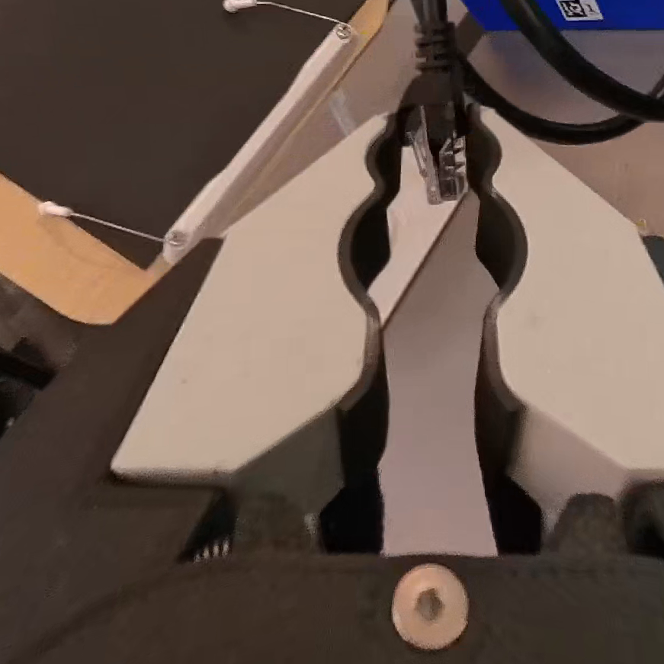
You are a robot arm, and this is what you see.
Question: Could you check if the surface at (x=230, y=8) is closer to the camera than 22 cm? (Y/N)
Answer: N

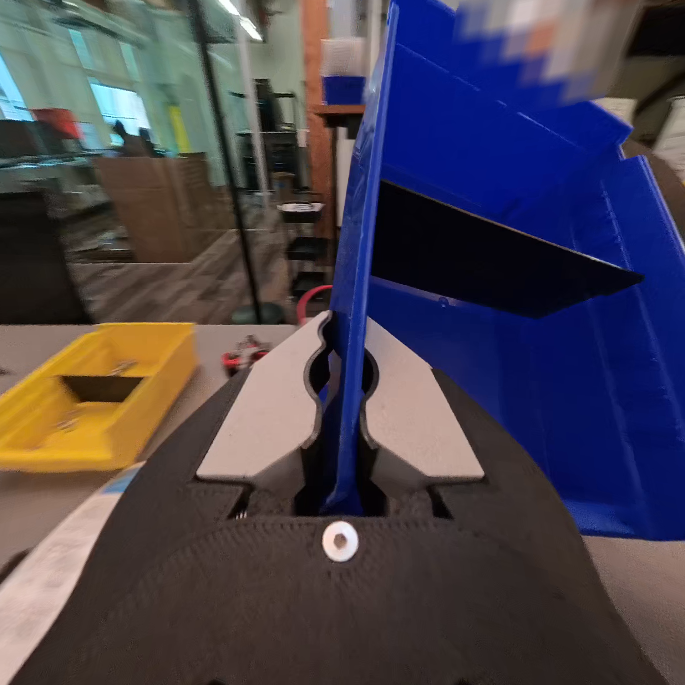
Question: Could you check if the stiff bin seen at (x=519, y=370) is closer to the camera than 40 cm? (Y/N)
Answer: Y

